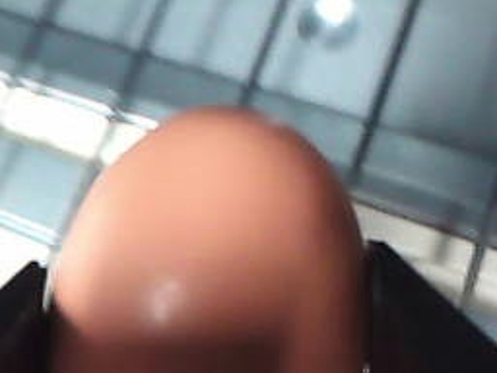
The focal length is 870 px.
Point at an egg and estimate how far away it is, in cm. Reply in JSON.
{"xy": [210, 302], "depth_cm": 10.0}
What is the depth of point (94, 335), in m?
0.103
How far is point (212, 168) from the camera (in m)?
0.110
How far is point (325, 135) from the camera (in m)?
0.207
